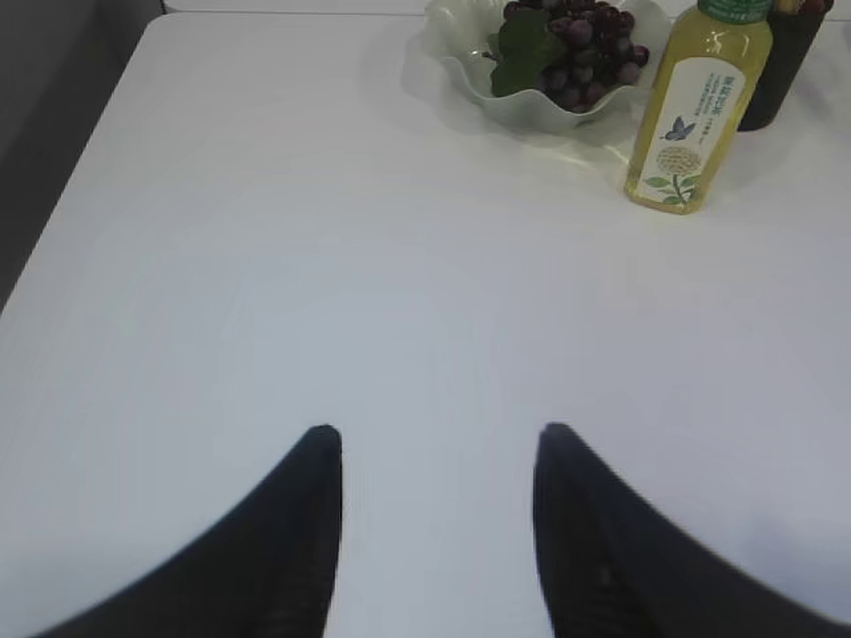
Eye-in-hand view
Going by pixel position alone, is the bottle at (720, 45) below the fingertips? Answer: No.
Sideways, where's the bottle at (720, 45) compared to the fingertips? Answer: 17.2 cm right, roughly.
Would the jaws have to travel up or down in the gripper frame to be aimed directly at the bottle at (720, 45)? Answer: Move the gripper up.
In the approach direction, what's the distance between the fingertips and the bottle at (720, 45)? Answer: 32.3 cm more.
